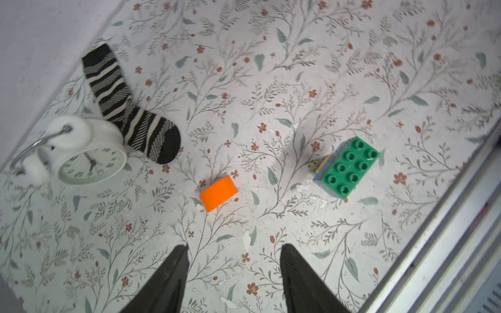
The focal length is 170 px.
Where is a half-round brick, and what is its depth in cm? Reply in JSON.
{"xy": [219, 193], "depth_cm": 28.6}
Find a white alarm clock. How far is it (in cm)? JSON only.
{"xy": [92, 163], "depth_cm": 29.0}
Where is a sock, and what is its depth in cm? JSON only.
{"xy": [127, 108], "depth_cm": 35.3}
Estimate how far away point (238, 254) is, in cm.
29.9
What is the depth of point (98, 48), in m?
0.390
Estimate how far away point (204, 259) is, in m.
0.308
